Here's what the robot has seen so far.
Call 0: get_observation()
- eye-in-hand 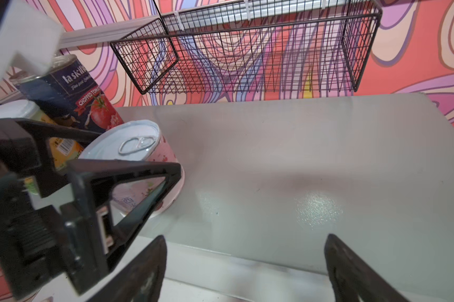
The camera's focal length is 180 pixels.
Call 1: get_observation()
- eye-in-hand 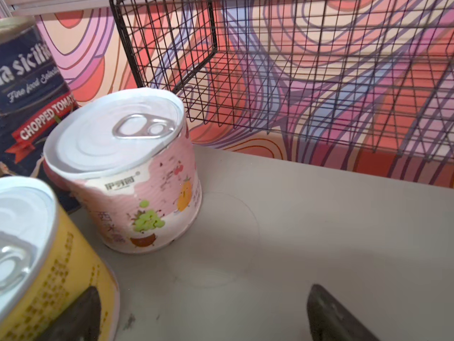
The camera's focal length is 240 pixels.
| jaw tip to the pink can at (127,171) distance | 2 in. |
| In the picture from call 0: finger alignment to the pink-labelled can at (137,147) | 4 in to the left and 1 in up. |
